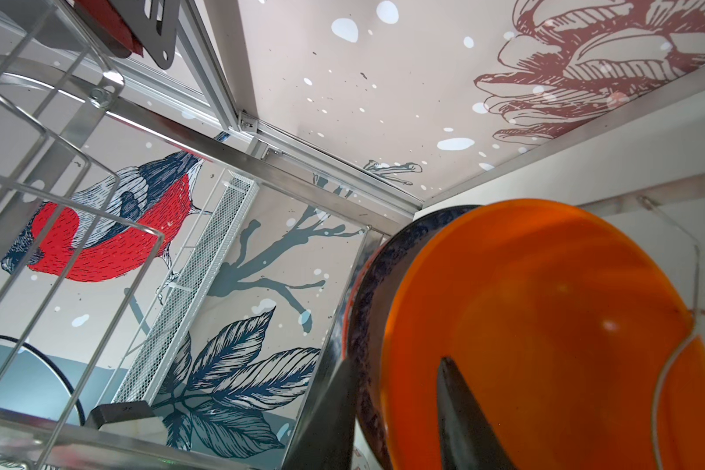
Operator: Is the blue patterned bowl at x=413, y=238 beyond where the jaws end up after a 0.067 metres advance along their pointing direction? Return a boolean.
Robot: False
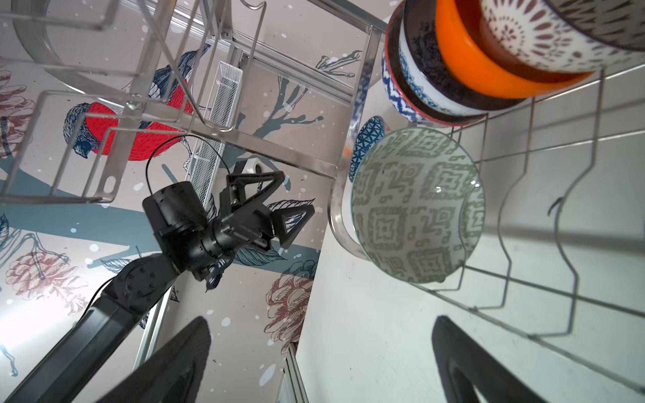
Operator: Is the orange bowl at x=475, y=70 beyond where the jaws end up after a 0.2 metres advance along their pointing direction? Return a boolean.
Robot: False
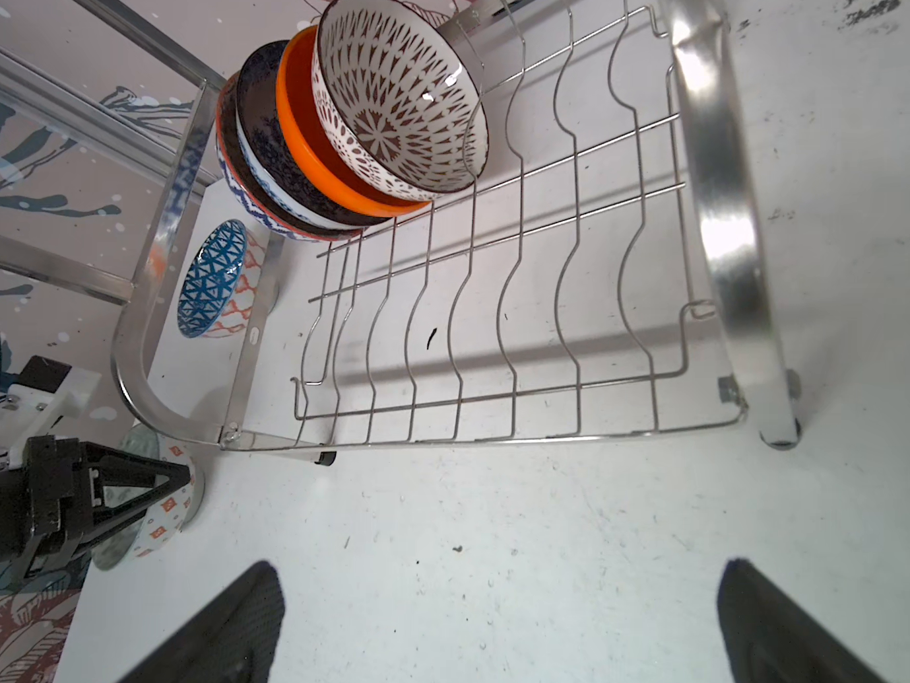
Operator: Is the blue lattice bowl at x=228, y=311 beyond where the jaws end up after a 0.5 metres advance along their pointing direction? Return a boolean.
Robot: False
